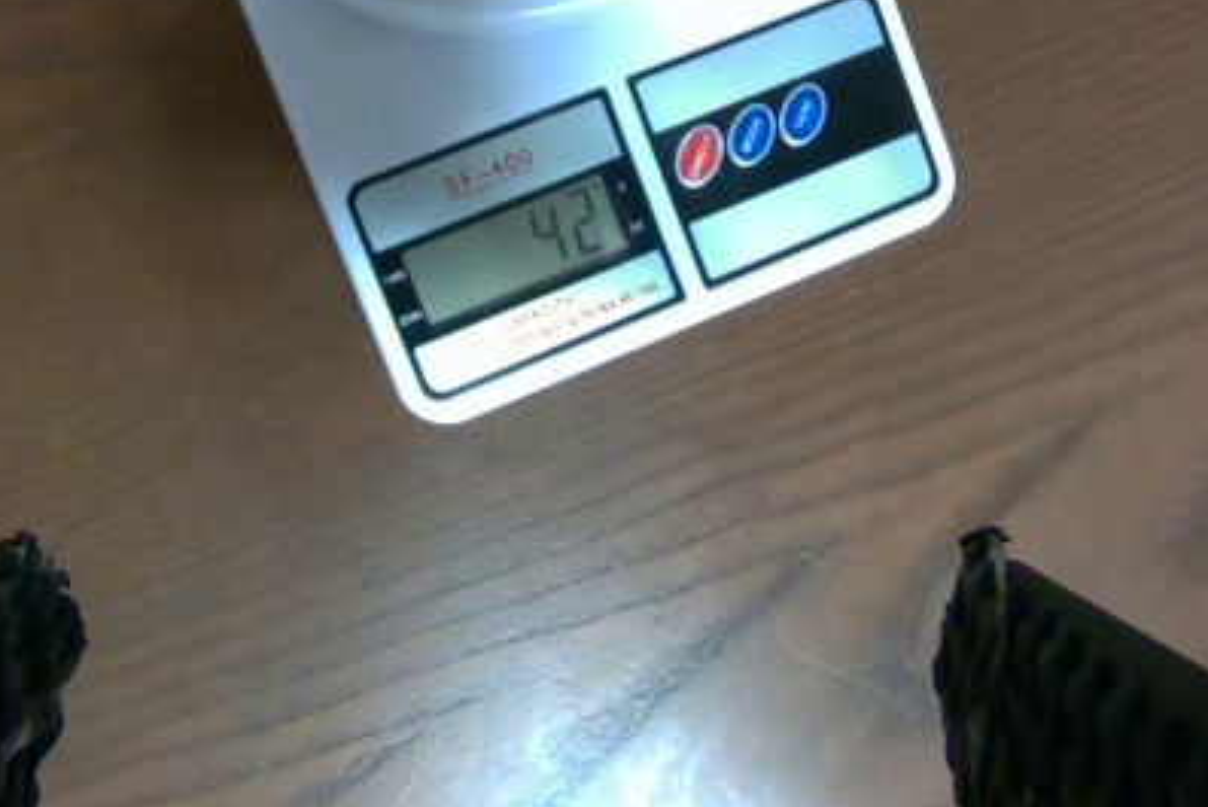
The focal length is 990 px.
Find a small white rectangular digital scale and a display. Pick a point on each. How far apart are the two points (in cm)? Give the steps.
Small white rectangular digital scale: pixel (591, 172), depth ≈ 24.0 cm
Display: pixel (552, 236), depth ≈ 23.8 cm
Gap across the image ≈ 1.8 cm
Depth gap = 24.0 - 23.8 = 0.2 cm
Total distance = √(gap across the image² + depth gap²) = √(1.8² + 0.2²) = 1.8 cm
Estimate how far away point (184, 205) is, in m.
0.25
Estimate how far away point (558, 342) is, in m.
0.24
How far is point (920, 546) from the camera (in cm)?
25.5
